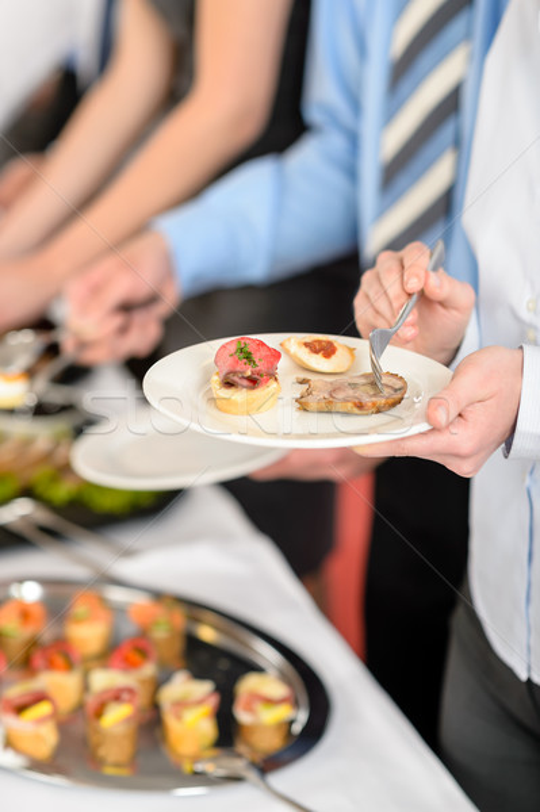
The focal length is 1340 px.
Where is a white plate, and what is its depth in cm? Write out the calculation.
Location: (288, 420)
Edge pixels: (145, 393), (445, 385)
Apparent size = sqrt((445 - 145)^2 + (393 - 385)^2) = 300 px
True size ≈ 24.1 cm
Distance from the camera = focal length * true size / apparent size = 1340 * 24.1 / 300 = 107.6 cm
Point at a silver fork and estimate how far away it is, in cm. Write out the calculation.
Location: (389, 332)
Edge pixels: (371, 370), (441, 240)
Apparent size = sqrt((441 - 371)^2 + (370 - 240)^2) = 148 px
True size ≈ 12.2 cm
Distance from the camera = focal length * true size / apparent size = 1340 * 12.2 / 148 = 110.5 cm
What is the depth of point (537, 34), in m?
1.215
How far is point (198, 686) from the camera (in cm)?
166.1
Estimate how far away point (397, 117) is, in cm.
154.7
